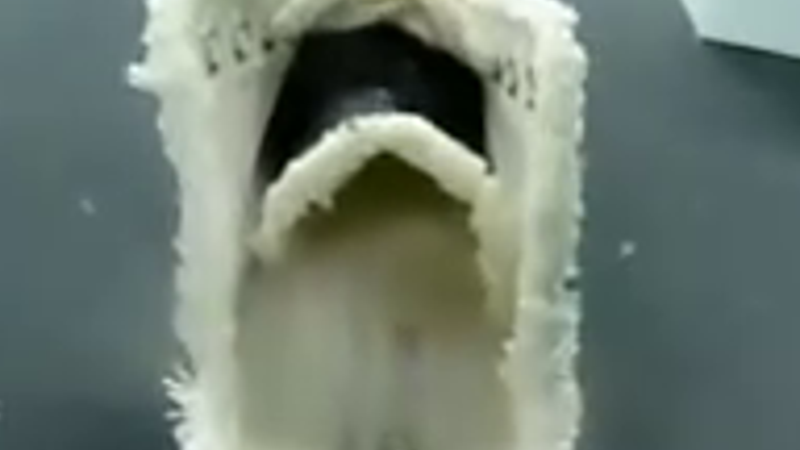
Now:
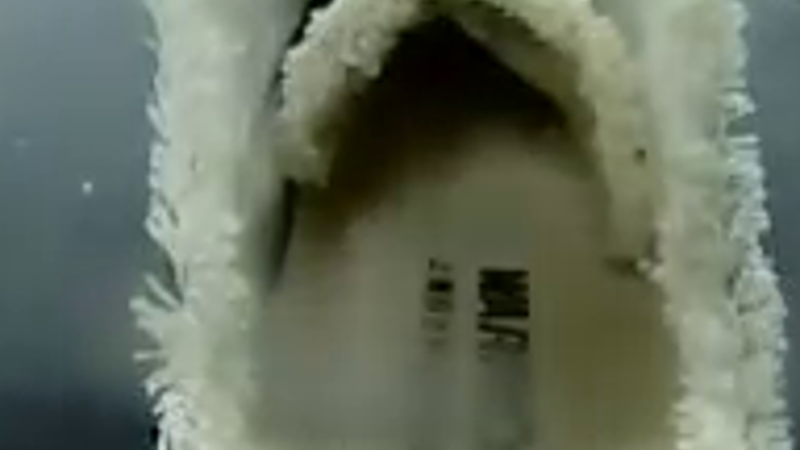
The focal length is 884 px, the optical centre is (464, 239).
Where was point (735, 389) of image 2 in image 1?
out of view
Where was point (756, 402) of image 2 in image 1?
out of view
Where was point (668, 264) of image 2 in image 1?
[512, 366]
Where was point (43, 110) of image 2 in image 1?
[42, 122]
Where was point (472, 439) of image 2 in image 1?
out of view
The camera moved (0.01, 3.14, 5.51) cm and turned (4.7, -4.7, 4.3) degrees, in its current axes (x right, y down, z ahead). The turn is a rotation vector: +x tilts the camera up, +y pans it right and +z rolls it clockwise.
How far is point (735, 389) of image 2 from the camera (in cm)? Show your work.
Same point in image 1: out of view, so can't triangulate
Depth ≈ 9.3 cm
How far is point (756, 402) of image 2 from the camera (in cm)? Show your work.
Same point in image 1: out of view, so can't triangulate
Depth ≈ 9.3 cm
